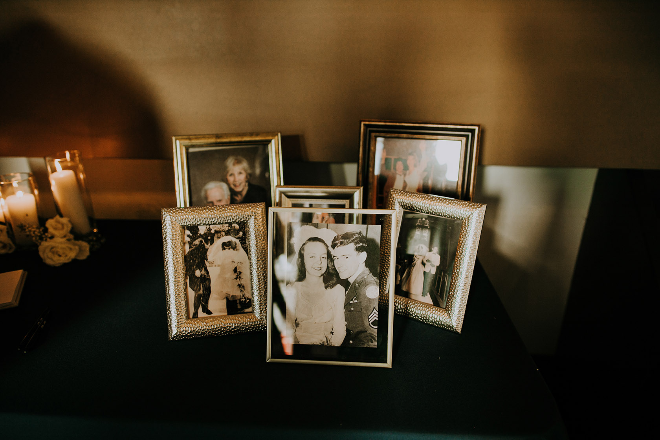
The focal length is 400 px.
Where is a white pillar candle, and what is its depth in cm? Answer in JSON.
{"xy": [70, 200], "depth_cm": 89.5}
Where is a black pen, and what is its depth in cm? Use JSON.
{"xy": [34, 331], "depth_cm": 68.6}
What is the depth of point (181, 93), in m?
0.917
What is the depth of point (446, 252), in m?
0.705
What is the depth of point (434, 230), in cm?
71.0
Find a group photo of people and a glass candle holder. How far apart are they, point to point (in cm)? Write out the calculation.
Group photo of people: at (332, 285), depth ≈ 65.5 cm
Glass candle holder: at (70, 190), depth ≈ 89.0 cm
Difference in the image plane ≈ 61.1 cm
Depth difference = 89.0 - 65.5 = 23.5 cm
Total distance = √(difference in the image plane² + depth difference²) = √(61.1² + 23.5²) = 65.5 cm
